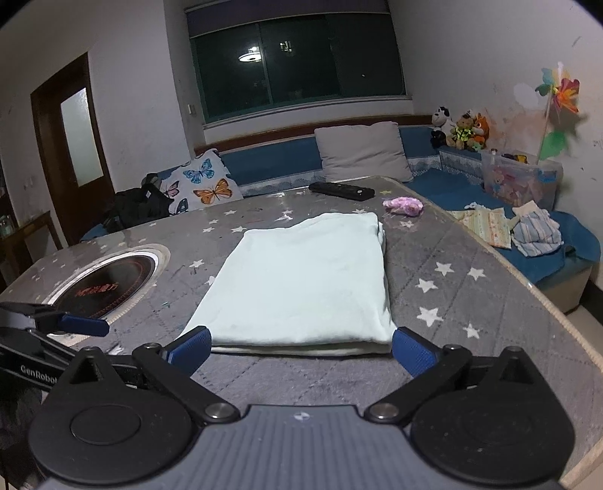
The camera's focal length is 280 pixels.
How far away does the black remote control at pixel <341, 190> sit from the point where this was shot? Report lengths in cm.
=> 54.6 cm.
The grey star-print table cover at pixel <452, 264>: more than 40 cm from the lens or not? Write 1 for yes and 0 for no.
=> 0
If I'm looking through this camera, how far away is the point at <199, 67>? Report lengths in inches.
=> 85.7 in.
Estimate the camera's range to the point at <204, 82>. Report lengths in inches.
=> 89.1 in.
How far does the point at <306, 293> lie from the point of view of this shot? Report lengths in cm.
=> 23.7 cm.
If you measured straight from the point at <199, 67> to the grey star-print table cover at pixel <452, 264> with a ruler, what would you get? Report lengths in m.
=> 2.969 m.
